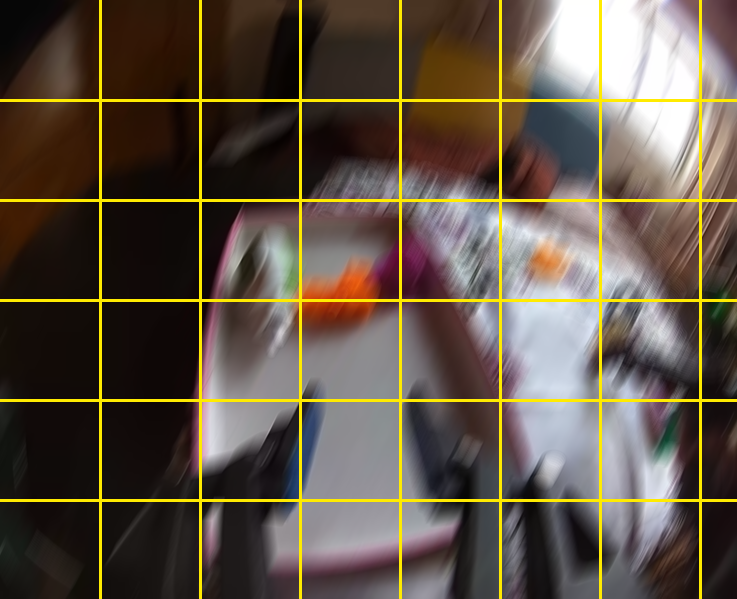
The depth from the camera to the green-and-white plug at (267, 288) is 0.182 m.
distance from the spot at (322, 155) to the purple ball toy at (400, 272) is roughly 0.587 m
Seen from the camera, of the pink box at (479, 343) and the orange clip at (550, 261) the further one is the orange clip.
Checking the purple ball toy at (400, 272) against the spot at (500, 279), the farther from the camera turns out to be the spot at (500, 279).
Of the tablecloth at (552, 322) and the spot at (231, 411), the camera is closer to the spot at (231, 411).
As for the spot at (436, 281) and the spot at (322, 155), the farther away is the spot at (322, 155).
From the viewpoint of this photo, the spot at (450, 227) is 0.341 m away.
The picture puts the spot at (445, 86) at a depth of 0.636 m.
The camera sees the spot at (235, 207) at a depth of 0.319 m.
